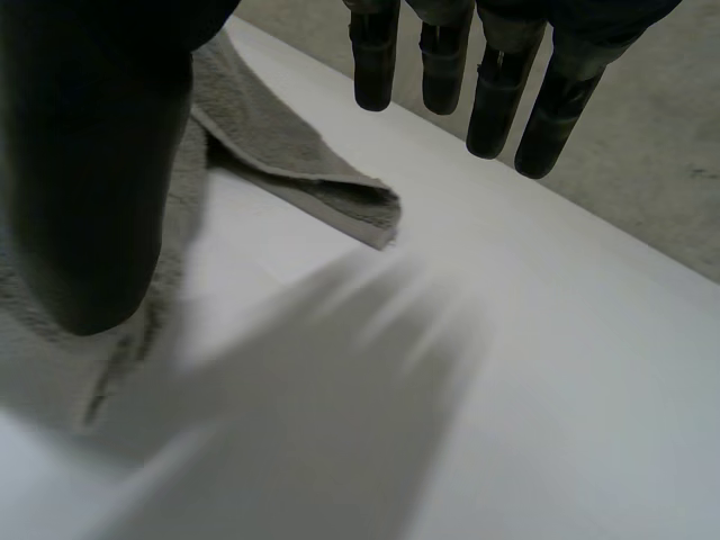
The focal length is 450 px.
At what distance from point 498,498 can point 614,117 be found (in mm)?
534

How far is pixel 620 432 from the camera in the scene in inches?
12.14

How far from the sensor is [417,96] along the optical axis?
696 mm

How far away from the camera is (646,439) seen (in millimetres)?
311

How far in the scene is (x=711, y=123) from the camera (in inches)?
21.00

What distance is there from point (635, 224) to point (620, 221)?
18mm

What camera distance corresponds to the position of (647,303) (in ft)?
1.522

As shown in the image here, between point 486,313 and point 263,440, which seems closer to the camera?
point 263,440

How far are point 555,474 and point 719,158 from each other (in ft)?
1.632

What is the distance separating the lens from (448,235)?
0.427 m

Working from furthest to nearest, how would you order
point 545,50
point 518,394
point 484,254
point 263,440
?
point 545,50
point 484,254
point 518,394
point 263,440

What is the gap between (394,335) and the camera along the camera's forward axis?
31.1 centimetres

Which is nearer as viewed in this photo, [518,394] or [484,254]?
[518,394]

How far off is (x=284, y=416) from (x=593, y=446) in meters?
0.207

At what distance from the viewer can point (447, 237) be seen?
423mm

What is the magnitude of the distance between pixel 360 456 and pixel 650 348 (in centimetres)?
31.2

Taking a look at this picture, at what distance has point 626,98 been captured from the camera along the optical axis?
1.862 ft

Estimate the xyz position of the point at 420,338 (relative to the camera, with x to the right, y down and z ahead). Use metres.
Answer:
(0.046, 0.051, 0.317)

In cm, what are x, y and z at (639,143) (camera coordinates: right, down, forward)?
(37.1, -16.1, 57.5)

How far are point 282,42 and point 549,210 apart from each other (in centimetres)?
53.8

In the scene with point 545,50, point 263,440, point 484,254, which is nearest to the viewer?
point 263,440

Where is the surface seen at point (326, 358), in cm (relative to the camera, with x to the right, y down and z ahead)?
(-1.8, 5.8, 27.9)

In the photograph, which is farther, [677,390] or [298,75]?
[298,75]
